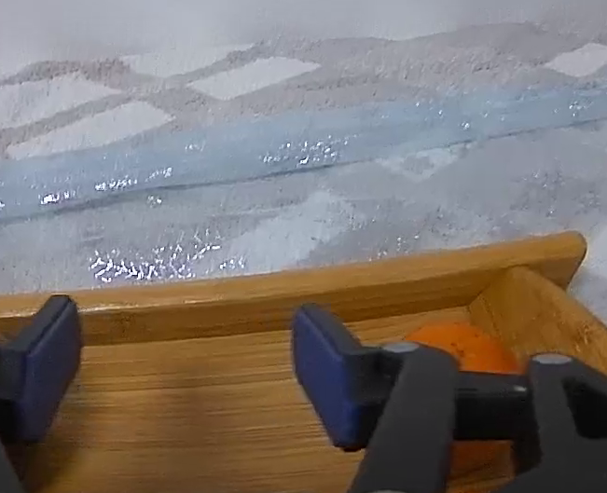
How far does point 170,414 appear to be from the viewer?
205 mm

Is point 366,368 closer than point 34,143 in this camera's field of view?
Yes

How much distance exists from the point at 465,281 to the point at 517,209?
84 mm

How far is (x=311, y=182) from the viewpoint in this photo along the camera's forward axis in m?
0.32

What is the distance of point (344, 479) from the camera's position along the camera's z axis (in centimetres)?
18.4

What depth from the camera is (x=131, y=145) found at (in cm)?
35.4

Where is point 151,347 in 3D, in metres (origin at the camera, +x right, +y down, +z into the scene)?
(-0.050, 0.034, 0.227)

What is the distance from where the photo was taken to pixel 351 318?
0.23m

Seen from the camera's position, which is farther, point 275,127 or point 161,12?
point 161,12

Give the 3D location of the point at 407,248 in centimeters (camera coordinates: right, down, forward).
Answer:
(4.2, 0.1, 27.7)

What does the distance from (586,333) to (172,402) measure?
0.12 meters

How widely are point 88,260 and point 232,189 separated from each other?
0.250 ft

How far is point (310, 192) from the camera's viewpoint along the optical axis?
1.035 ft

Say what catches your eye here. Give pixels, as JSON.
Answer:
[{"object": "orange", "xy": [463, 348]}]

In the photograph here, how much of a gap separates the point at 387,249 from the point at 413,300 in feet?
0.18

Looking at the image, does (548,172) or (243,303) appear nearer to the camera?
(243,303)

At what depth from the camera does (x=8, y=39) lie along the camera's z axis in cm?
53.3

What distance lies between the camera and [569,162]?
0.32 m
